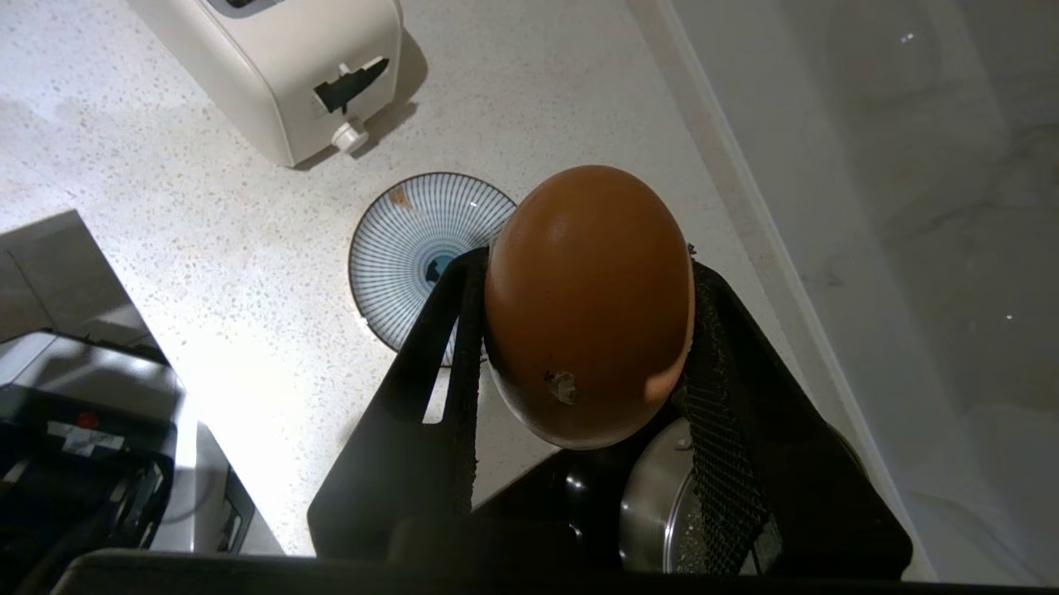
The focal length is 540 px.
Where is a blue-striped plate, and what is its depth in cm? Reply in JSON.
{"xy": [422, 247], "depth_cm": 47.8}
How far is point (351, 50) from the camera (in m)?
0.35
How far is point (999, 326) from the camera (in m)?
0.46
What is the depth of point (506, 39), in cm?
52.9
